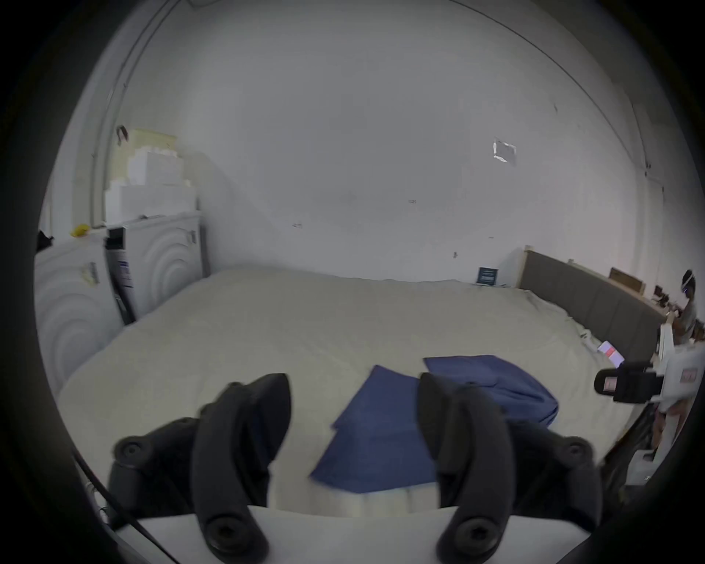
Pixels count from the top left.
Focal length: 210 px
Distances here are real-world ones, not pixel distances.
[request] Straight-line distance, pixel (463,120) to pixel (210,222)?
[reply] 175.5 cm
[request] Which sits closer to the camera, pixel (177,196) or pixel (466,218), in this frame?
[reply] pixel (177,196)
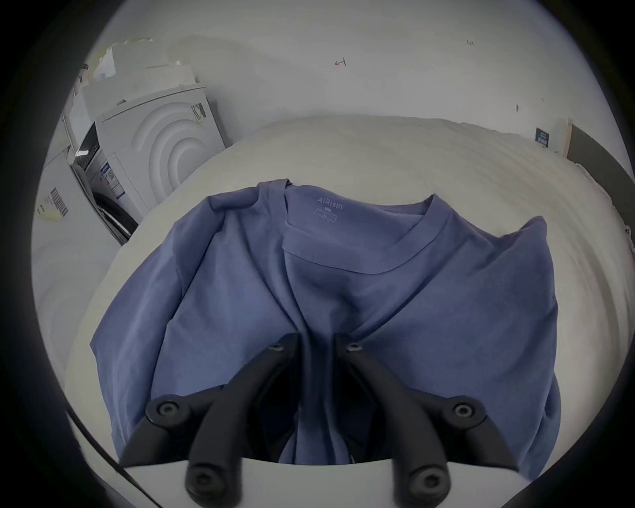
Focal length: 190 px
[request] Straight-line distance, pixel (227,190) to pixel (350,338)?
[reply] 27.5 cm
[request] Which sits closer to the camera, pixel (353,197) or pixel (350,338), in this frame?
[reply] pixel (350,338)
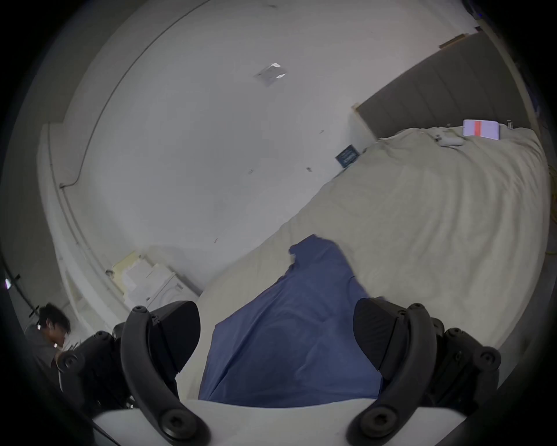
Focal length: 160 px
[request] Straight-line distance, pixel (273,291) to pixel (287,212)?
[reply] 80.8 cm
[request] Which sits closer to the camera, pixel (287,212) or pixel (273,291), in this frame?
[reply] pixel (273,291)
